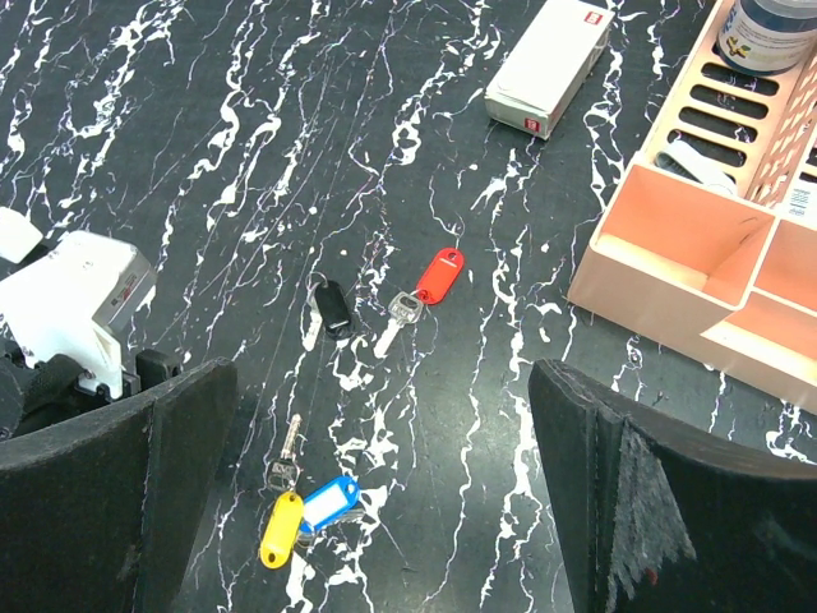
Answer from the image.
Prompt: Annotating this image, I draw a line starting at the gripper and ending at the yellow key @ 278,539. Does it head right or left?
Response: left

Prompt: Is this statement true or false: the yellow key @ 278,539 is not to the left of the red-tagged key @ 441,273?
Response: false

